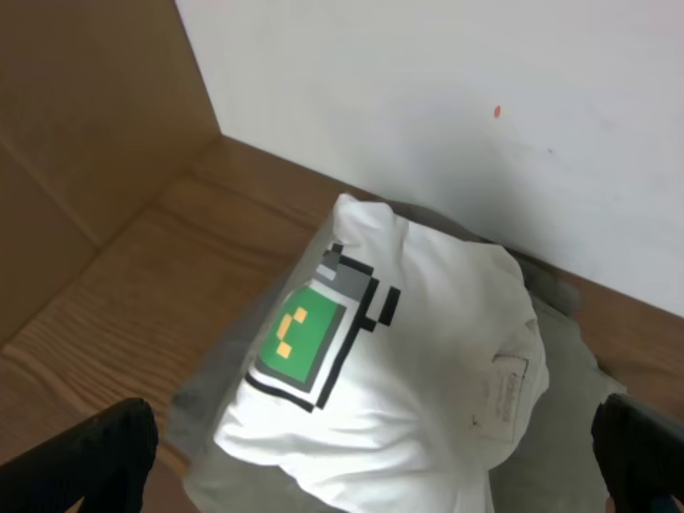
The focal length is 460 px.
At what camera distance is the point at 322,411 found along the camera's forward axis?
0.313 meters

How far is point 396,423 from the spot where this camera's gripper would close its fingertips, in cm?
22.8

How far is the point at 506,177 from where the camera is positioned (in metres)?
0.435

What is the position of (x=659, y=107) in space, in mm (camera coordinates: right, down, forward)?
(227, -107, 313)

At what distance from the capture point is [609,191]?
0.385 m

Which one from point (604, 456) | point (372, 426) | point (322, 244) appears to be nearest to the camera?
point (604, 456)

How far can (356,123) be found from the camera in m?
0.486

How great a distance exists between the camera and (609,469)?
0.285 feet

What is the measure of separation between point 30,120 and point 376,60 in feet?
1.000

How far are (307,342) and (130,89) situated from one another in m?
0.348

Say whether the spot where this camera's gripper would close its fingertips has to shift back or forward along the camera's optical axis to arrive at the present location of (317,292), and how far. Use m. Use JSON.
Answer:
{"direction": "forward", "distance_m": 0.214}

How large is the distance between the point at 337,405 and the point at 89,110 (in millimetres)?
367

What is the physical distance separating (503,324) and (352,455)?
137 millimetres

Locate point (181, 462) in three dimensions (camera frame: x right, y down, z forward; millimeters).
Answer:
(-135, 175, 401)

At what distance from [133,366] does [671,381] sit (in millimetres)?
513

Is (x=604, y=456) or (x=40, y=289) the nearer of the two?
(x=604, y=456)

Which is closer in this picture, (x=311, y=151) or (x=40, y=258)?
(x=40, y=258)

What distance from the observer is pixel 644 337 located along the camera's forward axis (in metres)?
0.439

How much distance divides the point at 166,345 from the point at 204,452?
0.534 ft

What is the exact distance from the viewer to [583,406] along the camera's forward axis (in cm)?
32.9

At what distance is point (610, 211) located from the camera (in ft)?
1.313

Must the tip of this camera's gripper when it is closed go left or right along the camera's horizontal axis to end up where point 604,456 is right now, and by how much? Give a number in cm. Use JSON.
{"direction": "right", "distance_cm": 4.6}

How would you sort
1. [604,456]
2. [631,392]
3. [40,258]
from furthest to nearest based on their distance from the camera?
[40,258] → [631,392] → [604,456]

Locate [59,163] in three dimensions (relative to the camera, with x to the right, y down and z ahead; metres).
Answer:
(-0.265, -0.088, 0.452)

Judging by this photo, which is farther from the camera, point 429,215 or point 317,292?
point 429,215

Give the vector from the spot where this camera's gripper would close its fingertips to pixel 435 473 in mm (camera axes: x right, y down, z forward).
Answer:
(52, 101, 188)

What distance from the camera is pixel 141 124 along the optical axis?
0.516 meters
